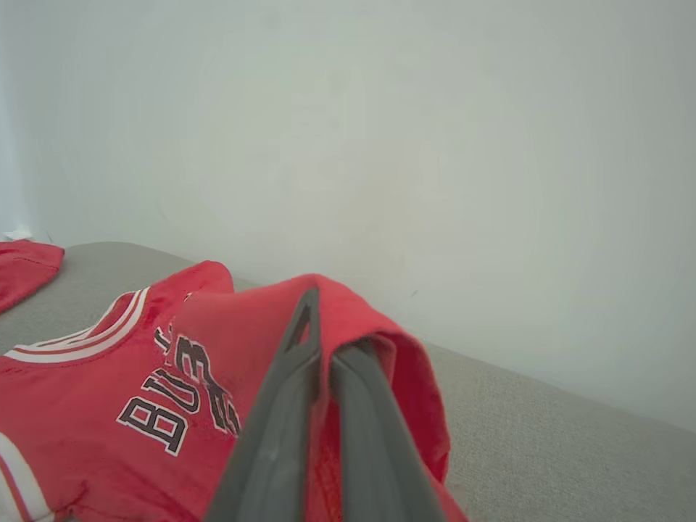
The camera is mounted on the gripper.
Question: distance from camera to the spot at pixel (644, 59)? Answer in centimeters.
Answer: I'd say 42.6 centimeters.

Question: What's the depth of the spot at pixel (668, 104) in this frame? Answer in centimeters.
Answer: It's 42.5 centimeters away.

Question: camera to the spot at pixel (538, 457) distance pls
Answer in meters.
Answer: That's 0.291 meters.

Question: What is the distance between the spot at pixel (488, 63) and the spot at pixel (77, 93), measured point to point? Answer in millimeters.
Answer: About 874 millimeters, straight-line.

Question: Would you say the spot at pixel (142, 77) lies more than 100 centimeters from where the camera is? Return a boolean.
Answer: false

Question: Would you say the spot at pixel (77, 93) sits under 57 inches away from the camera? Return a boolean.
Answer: true

